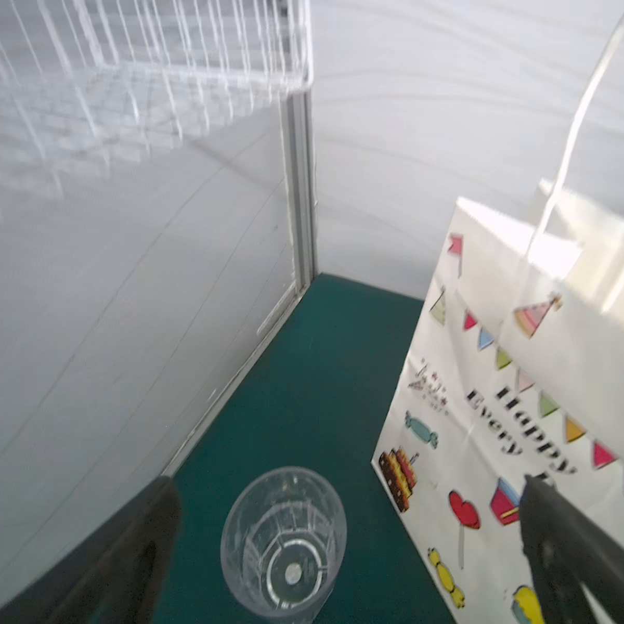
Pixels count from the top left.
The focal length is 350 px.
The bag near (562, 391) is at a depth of 15.9 centimetres.
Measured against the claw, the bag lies right.
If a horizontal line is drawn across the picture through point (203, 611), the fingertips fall above it.
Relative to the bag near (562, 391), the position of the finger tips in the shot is lower.
